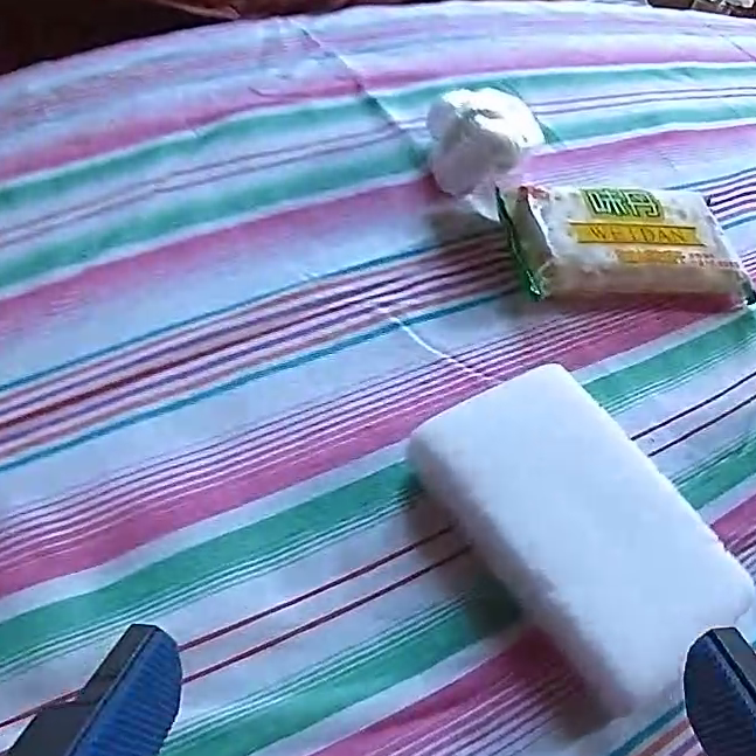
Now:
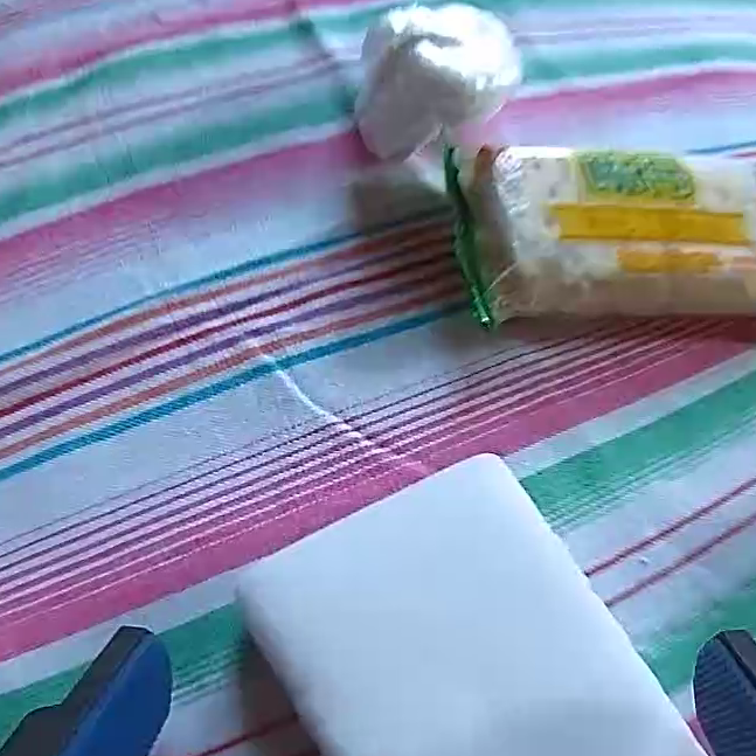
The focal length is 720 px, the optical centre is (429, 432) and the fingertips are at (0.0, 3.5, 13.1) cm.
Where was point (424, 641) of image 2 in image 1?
[537, 462]
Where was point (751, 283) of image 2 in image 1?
[705, 270]
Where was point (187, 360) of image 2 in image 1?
[339, 320]
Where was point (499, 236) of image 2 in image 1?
[538, 243]
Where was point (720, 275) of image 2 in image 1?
[684, 265]
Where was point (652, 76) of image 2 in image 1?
[624, 137]
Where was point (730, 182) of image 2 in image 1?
[687, 207]
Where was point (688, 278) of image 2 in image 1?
[663, 268]
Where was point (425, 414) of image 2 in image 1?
[502, 353]
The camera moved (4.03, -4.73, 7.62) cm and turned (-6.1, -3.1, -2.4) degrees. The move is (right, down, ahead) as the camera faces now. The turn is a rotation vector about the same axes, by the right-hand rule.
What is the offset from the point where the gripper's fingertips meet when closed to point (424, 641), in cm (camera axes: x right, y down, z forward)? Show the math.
Same point in image 1: (537, 462)
Lens distortion: small
Corrected for the turn = (537, 462) rotated by (6.1, 3.1, 2.4) degrees = (578, 391)
Disparity in y = 391 - 641 = -250 px
Pixels from centre = 391 - 432 = -41 px
Depth = (focal length * move down - pixels from centre * move ahead) / disparity = (720 * (-4.73) - (-41) * 7.62) / (-250) = (-3405.6 - (-312.42)) / (-250) = -3093.18 / (-250) = 12.4 cm
Right of the camera = (x - centre x) * depth / focal length = (424 - 429) * 12.4 / 720 = -0.1 cm
Down from the camera = (y - centre y) * depth / focal length = (641 - 432) * 12.4 / 720 = 3.6 cm
Offset = (right, down, depth) - fingertips = (-0.1, 3.6, 12.4) - (0.0, 3.5, 13.1) = (-0.1, 0.1, -0.7) cm
Between the fingers? yes
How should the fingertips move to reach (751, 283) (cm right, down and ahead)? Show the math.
Same point in image 1: (705, 270)
Lens distortion: large, but it has little effect on this depth
Corrected for the turn = (705, 270) rotated by (6.1, 3.1, 2.4) degrees = (768, 196)
Disparity in y = 196 - 283 = -87 px
Pixels from centre = 196 - 432 = -236 px
Depth = (focal length * move down - pixels from centre * move ahead) / disparity = (720 * (-4.73) - (-236) * 7.62) / (-87) = (-3405.6 - (-1798.32)) / (-87) = -1607.28 / (-87) = 18.5 cm
Right of the camera: about 9.1 cm
Down from the camera: about -4.2 cm
Offset = (right, down, depth) - fingertips = (9.1, -4.2, 18.5) - (0.0, 3.5, 13.1) = (9.1, -7.7, 5.4) cm
Between the fingers? no
